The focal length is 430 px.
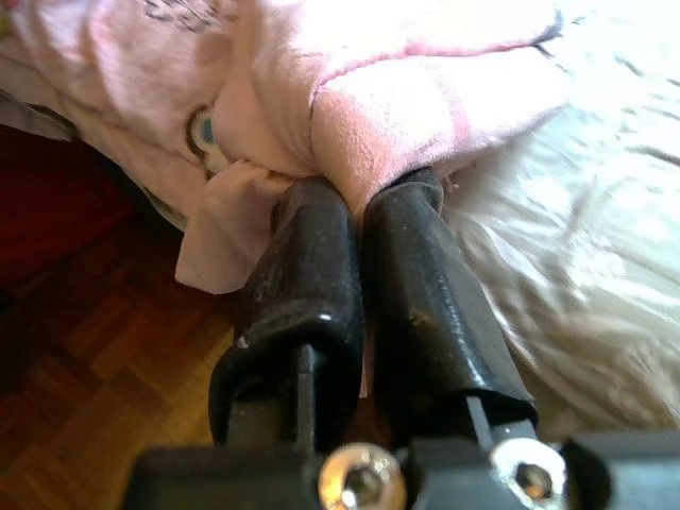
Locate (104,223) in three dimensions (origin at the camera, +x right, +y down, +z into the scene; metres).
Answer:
(-0.468, -0.056, 0.850)

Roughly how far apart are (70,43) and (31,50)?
0.045m

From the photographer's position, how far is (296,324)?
79 millimetres

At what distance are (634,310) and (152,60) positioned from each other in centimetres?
54.9

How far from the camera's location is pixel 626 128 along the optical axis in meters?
0.486

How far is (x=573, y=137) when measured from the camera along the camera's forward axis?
18.66 inches

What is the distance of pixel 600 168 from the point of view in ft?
1.491

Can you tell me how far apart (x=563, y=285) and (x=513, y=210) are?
0.282ft

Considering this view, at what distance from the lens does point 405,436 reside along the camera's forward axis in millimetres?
80

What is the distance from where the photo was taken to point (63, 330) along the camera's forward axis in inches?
32.62

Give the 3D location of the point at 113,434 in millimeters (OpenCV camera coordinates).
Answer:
(-417, 341, 786)

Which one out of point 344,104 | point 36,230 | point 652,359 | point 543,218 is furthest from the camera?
point 36,230

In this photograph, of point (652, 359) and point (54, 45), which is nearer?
point (652, 359)

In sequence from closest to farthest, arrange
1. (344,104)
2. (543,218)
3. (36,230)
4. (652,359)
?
1. (344,104)
2. (652,359)
3. (543,218)
4. (36,230)

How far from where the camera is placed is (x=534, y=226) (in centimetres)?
41.5

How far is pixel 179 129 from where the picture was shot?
45.4 cm

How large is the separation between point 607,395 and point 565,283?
0.101 meters

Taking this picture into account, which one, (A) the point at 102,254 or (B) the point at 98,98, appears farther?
(A) the point at 102,254

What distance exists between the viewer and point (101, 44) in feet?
1.518

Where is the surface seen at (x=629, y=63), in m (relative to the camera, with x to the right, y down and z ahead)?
(0.381, -0.245, 0.543)

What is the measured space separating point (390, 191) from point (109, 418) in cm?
90.4

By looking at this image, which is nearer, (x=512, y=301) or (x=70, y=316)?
(x=512, y=301)

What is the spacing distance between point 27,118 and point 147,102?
0.203 metres
